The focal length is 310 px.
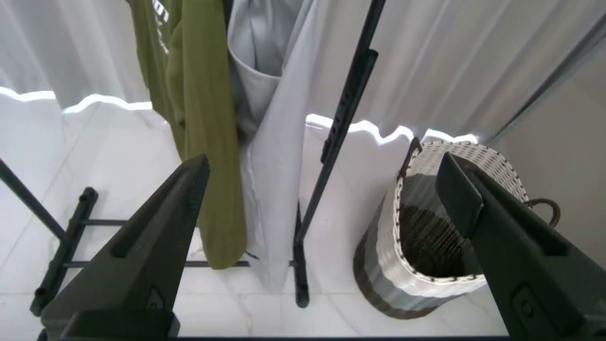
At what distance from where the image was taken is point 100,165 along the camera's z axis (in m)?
1.16

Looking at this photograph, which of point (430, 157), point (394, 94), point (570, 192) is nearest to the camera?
point (430, 157)

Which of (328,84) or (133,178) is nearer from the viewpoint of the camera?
(133,178)

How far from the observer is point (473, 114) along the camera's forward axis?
4.781 feet

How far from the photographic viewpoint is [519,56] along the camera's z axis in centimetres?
125.3

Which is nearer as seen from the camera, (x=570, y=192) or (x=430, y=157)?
(x=430, y=157)

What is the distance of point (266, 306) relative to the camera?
36.96 inches

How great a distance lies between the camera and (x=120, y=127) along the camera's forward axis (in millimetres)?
1296

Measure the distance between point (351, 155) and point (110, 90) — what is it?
3.665ft

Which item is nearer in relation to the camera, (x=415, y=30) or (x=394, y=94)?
(x=415, y=30)

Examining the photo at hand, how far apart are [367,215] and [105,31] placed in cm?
121.7

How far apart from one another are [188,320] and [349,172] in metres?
0.84

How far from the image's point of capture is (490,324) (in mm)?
1027

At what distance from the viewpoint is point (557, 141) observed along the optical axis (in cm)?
113.3

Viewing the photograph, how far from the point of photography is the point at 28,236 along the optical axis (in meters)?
0.94

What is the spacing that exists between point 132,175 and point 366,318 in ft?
3.22

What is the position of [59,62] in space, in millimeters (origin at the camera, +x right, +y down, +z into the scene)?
(-956, -413, 1185)

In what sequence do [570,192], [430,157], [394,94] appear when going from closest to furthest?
[430,157]
[570,192]
[394,94]

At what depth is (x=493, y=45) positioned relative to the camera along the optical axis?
3.948 feet

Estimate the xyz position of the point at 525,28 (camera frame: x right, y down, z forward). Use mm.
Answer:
(861, -537, 1167)

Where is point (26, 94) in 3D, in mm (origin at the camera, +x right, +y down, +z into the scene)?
(-1189, -318, 1295)

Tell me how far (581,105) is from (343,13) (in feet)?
2.97

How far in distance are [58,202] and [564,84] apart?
6.249 ft
